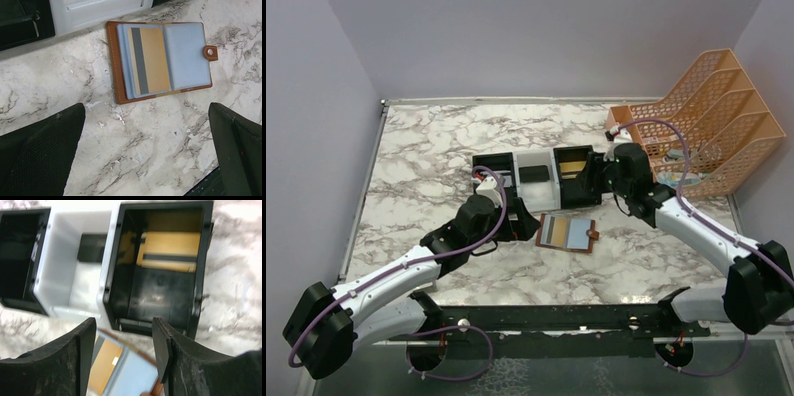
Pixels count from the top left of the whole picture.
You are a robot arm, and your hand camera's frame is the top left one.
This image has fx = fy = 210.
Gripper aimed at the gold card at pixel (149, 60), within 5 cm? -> no
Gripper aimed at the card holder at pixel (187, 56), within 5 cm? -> no
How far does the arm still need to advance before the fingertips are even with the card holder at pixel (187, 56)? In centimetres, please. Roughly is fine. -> 15 cm
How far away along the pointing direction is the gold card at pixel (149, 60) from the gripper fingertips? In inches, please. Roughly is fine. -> 5 in
